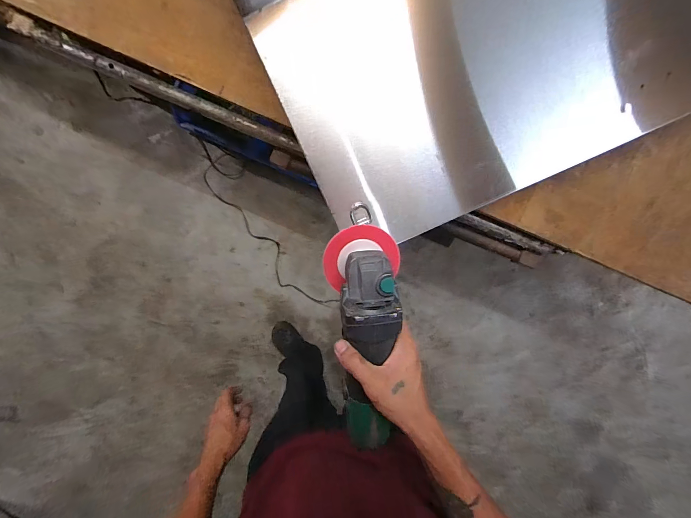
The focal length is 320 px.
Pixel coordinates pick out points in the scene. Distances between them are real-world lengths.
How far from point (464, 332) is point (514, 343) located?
224mm

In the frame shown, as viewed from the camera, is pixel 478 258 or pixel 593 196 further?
pixel 478 258

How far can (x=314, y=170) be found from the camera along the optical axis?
439mm

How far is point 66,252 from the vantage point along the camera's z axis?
4.609 feet

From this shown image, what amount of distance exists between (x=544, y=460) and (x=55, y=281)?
2.371 metres

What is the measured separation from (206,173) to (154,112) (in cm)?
35.7

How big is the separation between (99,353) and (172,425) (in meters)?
0.495

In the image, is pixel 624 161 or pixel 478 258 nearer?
pixel 624 161

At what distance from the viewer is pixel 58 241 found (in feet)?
4.559

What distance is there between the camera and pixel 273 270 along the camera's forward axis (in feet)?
4.551

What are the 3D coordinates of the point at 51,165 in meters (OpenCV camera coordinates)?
(-1.299, -0.413, 1.396)

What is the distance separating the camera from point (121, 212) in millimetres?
1423

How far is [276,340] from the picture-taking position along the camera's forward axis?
4.551 feet

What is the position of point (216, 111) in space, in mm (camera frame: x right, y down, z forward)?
(-256, -294, 630)

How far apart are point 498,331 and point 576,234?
0.903 metres

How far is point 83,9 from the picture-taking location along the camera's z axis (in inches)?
23.08

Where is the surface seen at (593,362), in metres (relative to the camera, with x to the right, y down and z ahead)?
(1.159, 0.481, 1.477)

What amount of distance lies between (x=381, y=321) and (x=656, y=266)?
62.8cm

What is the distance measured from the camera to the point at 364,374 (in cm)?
34.1

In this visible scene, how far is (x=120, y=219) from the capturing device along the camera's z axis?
143.3 centimetres

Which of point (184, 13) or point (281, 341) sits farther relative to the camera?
point (281, 341)
